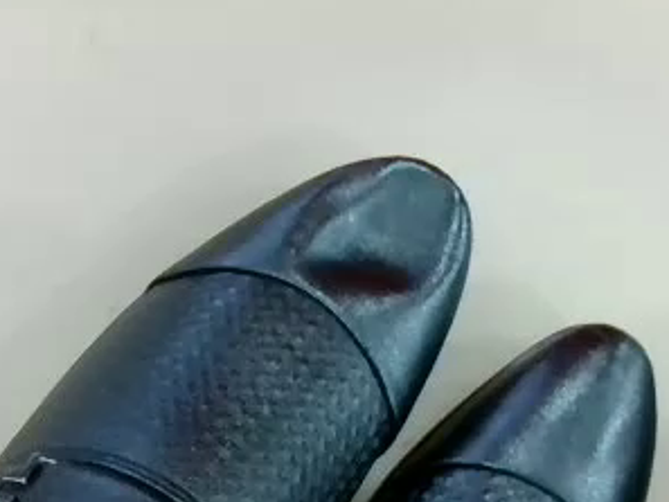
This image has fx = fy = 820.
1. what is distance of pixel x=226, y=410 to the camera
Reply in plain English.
From where the picture was taken, pixel x=226, y=410 is about 19.7 centimeters away.
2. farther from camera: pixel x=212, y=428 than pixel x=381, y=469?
No.
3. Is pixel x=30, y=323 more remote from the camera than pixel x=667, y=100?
No.
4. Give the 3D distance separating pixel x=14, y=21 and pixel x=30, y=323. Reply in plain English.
Pixel x=14, y=21 and pixel x=30, y=323 sit about 11.4 centimeters from each other.
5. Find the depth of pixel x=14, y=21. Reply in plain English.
From the viewpoint of this photo, pixel x=14, y=21 is 28.0 centimeters away.
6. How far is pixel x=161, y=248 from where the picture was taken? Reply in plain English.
From the viewpoint of this photo, pixel x=161, y=248 is 26.6 centimeters away.
